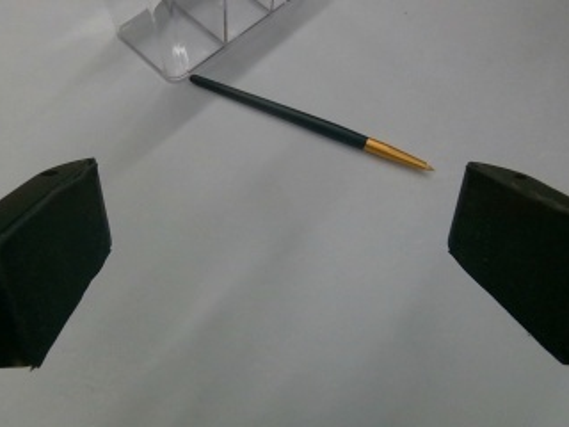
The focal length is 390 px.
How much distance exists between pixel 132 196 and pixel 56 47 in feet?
0.38

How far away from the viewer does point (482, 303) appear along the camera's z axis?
0.644 feet

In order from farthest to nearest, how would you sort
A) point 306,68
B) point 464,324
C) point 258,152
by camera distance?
point 306,68, point 258,152, point 464,324

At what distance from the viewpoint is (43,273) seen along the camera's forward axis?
0.07 meters

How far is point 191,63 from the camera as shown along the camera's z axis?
23.0cm

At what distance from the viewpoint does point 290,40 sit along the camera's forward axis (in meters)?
0.25

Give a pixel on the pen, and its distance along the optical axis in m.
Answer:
(308, 121), 0.221 m

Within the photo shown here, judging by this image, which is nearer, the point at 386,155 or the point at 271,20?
the point at 386,155

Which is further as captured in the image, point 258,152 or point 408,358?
point 258,152

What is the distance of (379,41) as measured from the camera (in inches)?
10.08

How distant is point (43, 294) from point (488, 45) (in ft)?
0.97

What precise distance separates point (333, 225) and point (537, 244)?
0.426ft

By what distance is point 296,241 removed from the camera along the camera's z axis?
0.649 ft

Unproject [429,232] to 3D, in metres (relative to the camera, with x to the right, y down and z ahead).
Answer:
(0.076, 0.010, 0.208)

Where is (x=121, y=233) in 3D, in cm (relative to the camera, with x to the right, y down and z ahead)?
(-8.2, 1.0, 18.9)

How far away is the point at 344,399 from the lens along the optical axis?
0.17 m

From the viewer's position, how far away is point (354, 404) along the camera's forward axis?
0.17m

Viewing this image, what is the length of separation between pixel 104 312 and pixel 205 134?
0.352 feet
